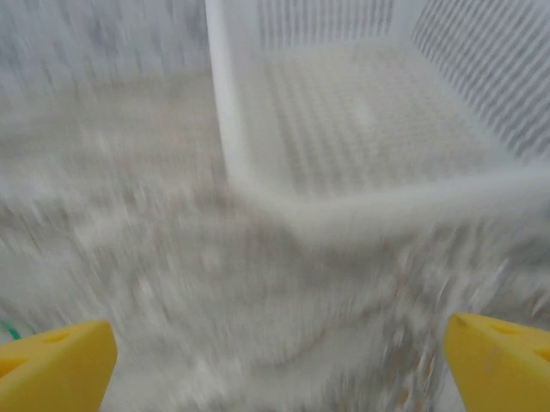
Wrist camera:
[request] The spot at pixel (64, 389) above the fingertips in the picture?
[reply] no
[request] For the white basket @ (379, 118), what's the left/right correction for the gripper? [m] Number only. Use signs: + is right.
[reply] +0.100
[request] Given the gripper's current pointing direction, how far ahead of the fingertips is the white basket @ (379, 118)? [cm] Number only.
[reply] 26.2
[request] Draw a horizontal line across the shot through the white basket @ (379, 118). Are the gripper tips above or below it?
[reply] below
